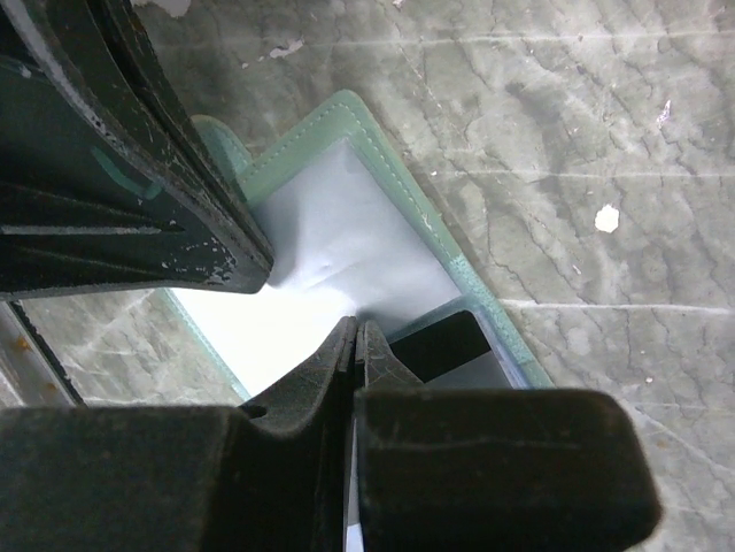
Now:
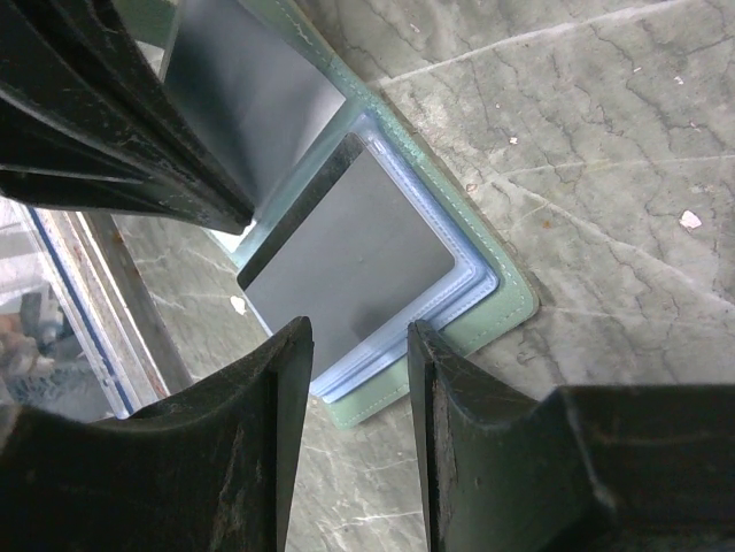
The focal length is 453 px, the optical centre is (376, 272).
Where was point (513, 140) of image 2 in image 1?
[649, 380]
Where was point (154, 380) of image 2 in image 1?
hidden
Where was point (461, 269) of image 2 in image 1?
hidden
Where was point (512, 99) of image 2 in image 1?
[658, 350]
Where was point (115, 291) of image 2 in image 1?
hidden
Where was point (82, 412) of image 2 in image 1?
out of view
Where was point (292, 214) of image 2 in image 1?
hidden
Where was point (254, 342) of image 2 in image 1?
hidden
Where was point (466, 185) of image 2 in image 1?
hidden
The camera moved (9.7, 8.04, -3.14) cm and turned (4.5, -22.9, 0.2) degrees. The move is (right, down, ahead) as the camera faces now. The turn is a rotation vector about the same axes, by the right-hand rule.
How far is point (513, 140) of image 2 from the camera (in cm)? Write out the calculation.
Match in image 1: (649, 380)
Lens distortion: small
Corrected for the turn = (649, 380) rotated by (-4.5, 22.9, -0.2) degrees = (1017, 478)
Shift in x = 1017 - 513 = 504 px
Pixels from centre = 1017 - 376 = 641 px
Depth = (focal length * move right - pixels from centre * move ahead) / shift = (453 * 9.7 - 641 * (-3.14)) / 504 = (4394.1 - (-2012.74)) / 504 = 6406.84 / 504 = 12.7 cm
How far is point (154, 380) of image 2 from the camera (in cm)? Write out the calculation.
Match in image 1: hidden, so can't triangulate
Estimated depth ~ 29.1 cm
